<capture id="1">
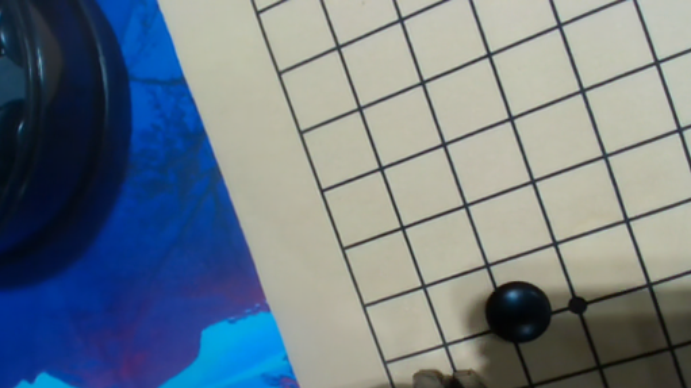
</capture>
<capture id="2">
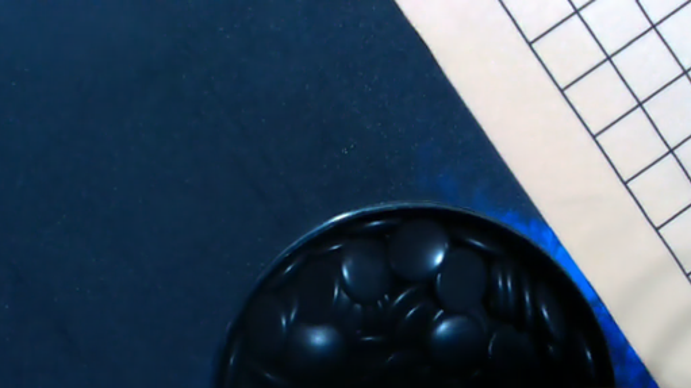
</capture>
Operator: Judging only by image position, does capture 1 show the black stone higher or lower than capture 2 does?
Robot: lower
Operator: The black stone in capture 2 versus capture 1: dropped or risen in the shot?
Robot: risen
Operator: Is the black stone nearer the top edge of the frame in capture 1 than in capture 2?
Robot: no
